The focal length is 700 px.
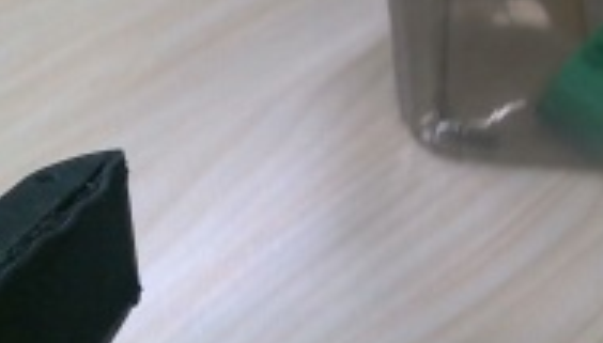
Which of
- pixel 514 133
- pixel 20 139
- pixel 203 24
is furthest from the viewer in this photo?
pixel 203 24

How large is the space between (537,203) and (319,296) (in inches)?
3.40

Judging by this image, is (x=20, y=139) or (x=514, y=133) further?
(x=20, y=139)

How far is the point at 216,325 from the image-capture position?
0.787 feet

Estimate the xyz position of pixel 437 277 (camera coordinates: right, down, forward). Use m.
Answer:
(0.048, 0.037, 0.239)

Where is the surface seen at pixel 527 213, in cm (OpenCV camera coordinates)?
(8.3, 1.5, 24.8)

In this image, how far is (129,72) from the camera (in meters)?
0.301

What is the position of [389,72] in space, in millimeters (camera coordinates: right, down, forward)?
(38, -42, 289)

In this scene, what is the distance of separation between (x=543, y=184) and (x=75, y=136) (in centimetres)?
18.4

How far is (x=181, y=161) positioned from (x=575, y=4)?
16.1 cm

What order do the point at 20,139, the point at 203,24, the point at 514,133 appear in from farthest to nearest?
the point at 203,24 → the point at 20,139 → the point at 514,133

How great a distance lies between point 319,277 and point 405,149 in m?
0.061

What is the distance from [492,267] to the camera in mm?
239

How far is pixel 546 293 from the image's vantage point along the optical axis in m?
0.232

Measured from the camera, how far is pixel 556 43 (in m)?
0.186

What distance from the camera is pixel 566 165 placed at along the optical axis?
0.254 metres

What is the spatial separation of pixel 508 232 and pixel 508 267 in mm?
14

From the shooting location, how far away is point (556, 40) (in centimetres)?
18.5

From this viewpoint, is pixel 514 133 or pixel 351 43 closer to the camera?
pixel 514 133

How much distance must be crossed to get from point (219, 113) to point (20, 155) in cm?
7.9

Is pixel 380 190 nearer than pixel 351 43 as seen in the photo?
Yes

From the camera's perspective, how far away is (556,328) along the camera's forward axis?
0.225m

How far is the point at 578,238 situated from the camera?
9.47 inches
